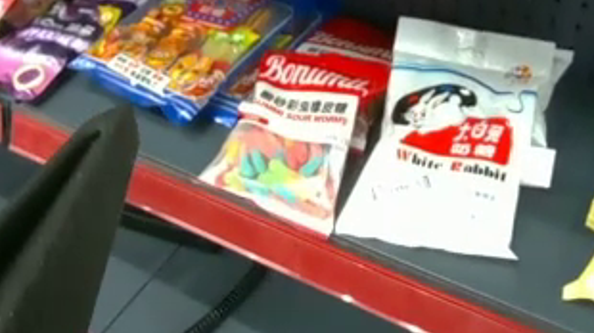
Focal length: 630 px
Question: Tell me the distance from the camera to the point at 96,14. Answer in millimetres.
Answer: I'd estimate 719 mm.

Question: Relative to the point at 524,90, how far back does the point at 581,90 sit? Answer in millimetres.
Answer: by 80 mm

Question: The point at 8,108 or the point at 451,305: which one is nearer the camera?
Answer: It's the point at 451,305.

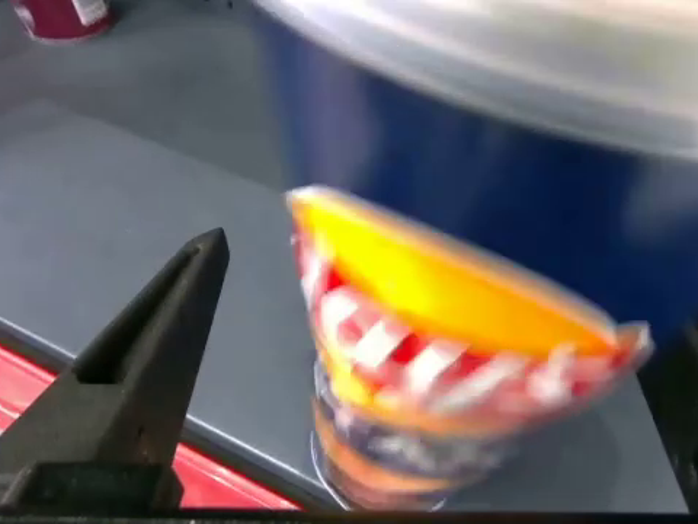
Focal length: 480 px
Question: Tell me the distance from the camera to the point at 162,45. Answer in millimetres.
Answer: I'd estimate 387 mm.

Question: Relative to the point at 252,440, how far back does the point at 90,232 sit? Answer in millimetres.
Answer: by 67 mm

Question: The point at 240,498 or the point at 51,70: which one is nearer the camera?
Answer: It's the point at 240,498.

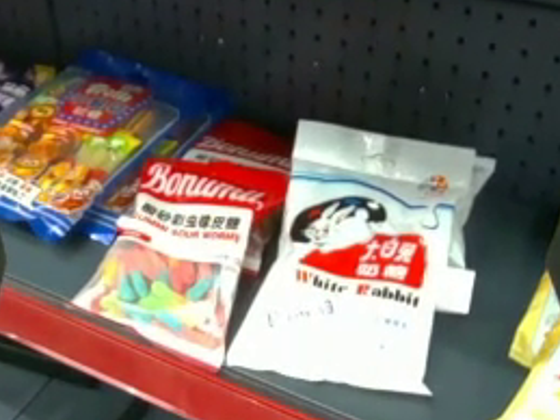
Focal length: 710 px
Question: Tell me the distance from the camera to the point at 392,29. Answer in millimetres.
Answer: I'd estimate 615 mm.

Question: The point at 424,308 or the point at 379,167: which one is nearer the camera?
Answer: It's the point at 424,308.

